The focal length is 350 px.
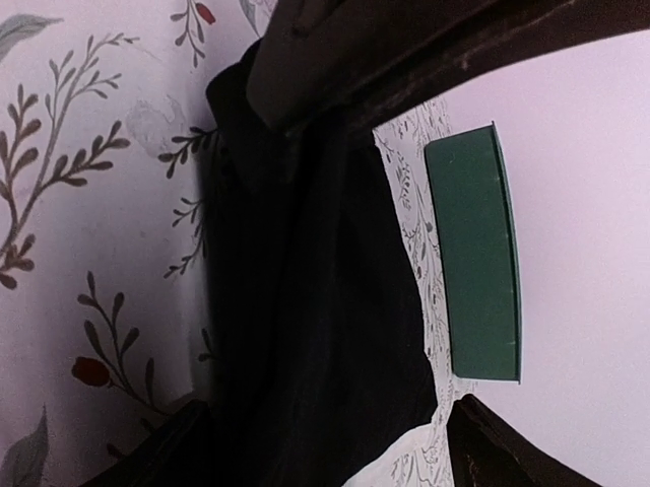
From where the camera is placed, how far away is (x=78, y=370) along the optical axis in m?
0.07

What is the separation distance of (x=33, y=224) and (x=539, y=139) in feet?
2.12

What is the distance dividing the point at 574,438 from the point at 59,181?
802 mm

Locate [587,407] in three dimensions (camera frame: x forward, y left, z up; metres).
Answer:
(0.473, -0.493, -0.315)

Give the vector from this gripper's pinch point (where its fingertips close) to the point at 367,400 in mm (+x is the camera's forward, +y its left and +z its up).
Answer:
(78, -20, -33)

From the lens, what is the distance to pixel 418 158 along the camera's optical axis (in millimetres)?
347

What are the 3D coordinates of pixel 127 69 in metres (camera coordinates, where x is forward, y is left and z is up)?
(0.085, 0.061, 0.052)

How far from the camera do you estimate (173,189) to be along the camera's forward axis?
0.10 m

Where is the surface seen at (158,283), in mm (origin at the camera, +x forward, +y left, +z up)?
(91, 48, -12)

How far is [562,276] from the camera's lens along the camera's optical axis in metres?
0.50

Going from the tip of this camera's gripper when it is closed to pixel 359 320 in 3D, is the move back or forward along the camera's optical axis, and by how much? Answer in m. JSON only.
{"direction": "forward", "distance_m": 0.081}

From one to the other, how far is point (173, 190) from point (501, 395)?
677 mm

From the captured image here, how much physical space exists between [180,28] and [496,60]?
0.11m

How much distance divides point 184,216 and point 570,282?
0.61 metres

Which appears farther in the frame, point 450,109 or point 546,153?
point 450,109

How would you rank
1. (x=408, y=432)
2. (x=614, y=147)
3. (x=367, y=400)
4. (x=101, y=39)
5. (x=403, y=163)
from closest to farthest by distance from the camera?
(x=101, y=39) < (x=367, y=400) < (x=408, y=432) < (x=403, y=163) < (x=614, y=147)

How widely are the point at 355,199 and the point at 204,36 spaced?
0.11 meters

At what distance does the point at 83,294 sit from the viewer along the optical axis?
7.1 cm

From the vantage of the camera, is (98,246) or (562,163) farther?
(562,163)

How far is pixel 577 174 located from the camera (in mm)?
476

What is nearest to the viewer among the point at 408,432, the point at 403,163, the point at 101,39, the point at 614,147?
the point at 101,39

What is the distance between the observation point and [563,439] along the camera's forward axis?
0.49m

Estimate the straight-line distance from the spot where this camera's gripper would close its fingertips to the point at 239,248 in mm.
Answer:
64

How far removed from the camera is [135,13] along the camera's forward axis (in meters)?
0.09

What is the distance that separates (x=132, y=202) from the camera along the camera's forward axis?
3.40 inches

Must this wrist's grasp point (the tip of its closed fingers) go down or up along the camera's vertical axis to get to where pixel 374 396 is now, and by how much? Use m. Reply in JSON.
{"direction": "down", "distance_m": 0.034}

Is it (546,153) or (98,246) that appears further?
(546,153)
